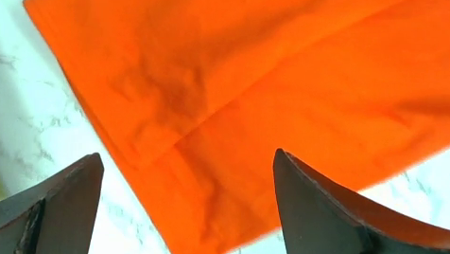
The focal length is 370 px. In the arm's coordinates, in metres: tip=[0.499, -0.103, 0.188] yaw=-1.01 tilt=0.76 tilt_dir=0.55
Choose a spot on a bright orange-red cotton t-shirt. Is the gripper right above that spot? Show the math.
Bright orange-red cotton t-shirt: pixel (307, 20)
Where the gripper would land: (185, 113)
Error right in the picture ≈ 0.099 m
Error up in the picture ≈ 0.076 m
Picture right, in the arm's axes = (cos(yaw), sin(yaw)) = (cos(-1.01), sin(-1.01)) = (0.532, -0.847)
Picture up, in the arm's axes = (-sin(yaw), cos(yaw)) = (0.847, 0.532)
Move = error right * picture right + error up * picture up = 0.099 * (0.532, -0.847) + 0.076 * (0.847, 0.532) = (0.117, -0.043) m
Target = tip + move = (0.499, -0.103) + (0.117, -0.043) = (0.616, -0.146) m
Length of the move = sqrt(0.117^2 + (-0.043)^2) = 0.125 m
Lined up (within 0.02 m)? 0.125 >= 0.02, so no
